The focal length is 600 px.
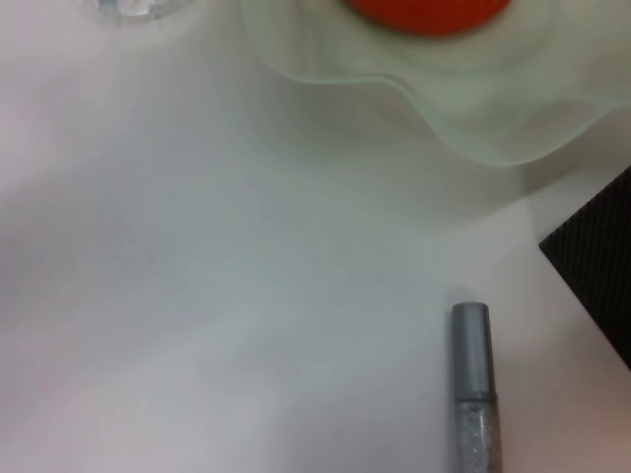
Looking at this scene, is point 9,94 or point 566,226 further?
point 9,94

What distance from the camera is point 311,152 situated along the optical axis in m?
0.235

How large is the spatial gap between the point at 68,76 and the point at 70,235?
0.068m

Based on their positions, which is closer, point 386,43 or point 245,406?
point 245,406

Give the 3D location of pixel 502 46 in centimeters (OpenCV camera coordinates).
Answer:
(7.5, -8.0, 25.1)

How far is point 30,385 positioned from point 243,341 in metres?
0.071

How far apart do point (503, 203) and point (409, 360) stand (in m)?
0.072

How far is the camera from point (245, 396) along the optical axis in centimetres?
20.2

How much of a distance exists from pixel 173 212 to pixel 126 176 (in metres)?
0.023

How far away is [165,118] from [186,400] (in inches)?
4.29

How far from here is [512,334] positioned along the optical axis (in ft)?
0.700

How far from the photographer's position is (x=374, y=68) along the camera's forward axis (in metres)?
0.244

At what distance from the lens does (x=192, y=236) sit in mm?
220

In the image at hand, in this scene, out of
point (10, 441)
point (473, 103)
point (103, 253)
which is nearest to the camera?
point (10, 441)

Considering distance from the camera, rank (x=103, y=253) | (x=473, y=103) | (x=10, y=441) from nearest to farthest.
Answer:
(x=10, y=441) < (x=103, y=253) < (x=473, y=103)

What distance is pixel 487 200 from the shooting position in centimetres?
23.1

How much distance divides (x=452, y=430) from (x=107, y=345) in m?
0.120

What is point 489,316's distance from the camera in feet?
0.705

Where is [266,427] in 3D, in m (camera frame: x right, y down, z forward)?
(-0.018, 0.063, 0.199)

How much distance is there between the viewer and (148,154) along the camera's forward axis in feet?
0.757

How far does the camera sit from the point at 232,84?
0.243 m

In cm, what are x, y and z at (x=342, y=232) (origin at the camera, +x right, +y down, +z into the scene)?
(0.8, -0.2, 22.4)
